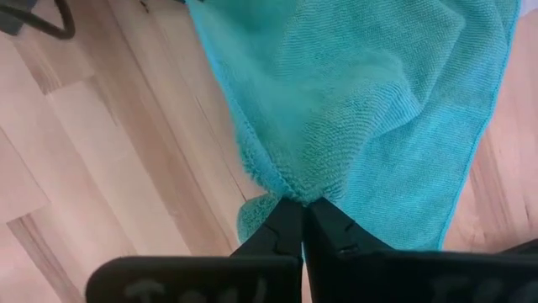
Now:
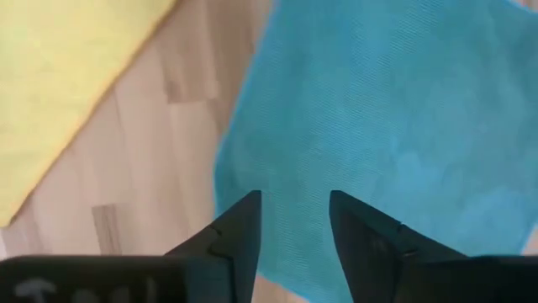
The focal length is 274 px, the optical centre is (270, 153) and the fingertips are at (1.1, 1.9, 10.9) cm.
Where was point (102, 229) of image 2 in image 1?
[23, 236]
